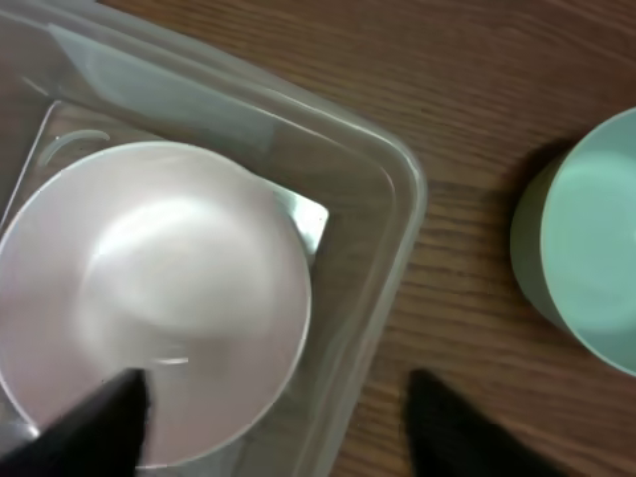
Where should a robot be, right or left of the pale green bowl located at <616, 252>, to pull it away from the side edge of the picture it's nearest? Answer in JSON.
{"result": "left"}

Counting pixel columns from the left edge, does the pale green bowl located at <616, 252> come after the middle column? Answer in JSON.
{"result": "yes"}

